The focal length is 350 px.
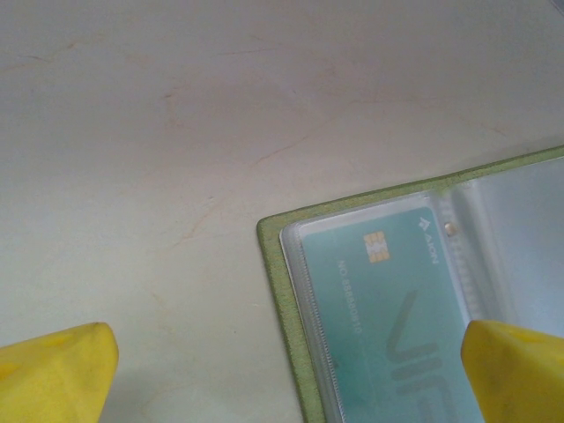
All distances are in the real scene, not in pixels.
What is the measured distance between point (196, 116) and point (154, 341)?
0.09m

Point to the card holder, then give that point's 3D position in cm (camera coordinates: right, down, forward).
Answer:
(290, 327), at (0.3, 4.4, 13.1)

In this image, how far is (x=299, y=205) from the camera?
0.14 metres

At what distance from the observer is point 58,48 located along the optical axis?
13.6 cm

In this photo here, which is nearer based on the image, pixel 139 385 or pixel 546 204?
pixel 139 385

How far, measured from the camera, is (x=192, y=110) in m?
0.14

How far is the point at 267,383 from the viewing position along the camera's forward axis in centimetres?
13.0

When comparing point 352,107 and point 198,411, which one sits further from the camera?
point 352,107

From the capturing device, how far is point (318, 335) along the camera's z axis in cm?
12.6

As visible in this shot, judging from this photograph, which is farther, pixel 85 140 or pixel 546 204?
pixel 546 204

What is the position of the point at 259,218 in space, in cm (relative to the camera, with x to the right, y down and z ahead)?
(-0.9, 0.3, 13.8)

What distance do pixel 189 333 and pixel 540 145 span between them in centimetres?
18.0

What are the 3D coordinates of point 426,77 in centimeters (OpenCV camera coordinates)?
(6.7, -6.2, 16.0)

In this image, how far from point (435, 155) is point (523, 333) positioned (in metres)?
0.09

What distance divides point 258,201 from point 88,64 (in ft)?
0.28

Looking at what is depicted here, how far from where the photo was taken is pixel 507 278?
5.78 inches

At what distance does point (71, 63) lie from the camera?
0.14m

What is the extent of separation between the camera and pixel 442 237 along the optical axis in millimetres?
137
